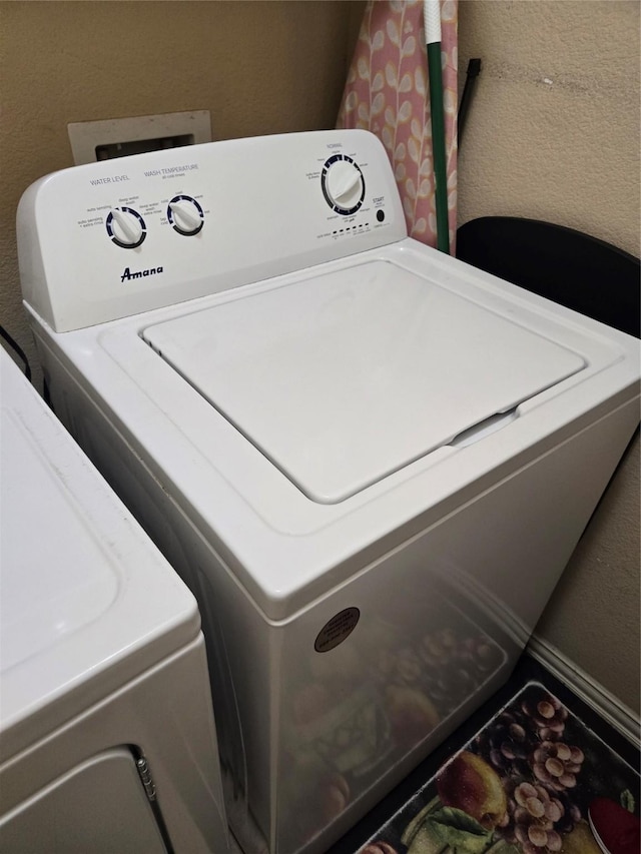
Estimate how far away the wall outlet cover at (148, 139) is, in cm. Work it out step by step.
Endpoints: (69, 144), (211, 124)
Physical size ≈ 26.3 cm
Apparent size = √((211 − 69)² + (144 − 124)²) = 143 px
Focal length ≈ 590 px
Distance = focal length × physical size ÷ apparent size = 590 × 26.3 ÷ 143 = 108.5 cm
